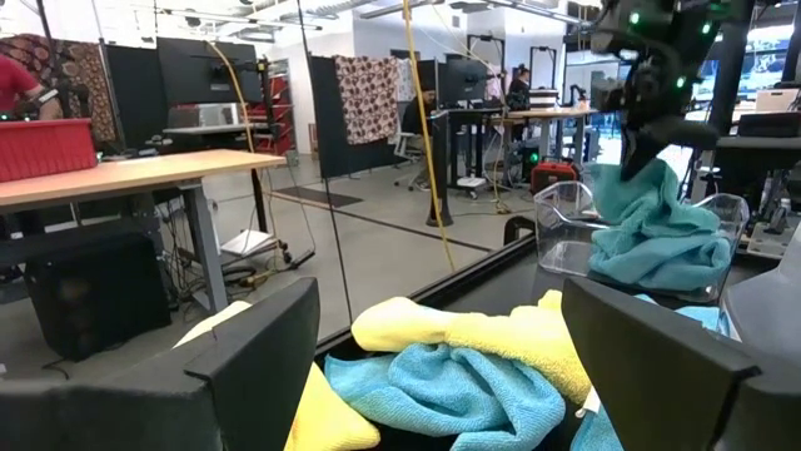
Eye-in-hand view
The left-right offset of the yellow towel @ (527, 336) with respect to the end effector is 8.8 centimetres to the right.
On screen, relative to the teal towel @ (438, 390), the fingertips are higher.
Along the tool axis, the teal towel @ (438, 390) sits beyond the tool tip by 15.5 centimetres.
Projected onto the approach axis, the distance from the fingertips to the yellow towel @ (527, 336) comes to 17.7 centimetres.
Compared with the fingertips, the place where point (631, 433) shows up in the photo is lower.
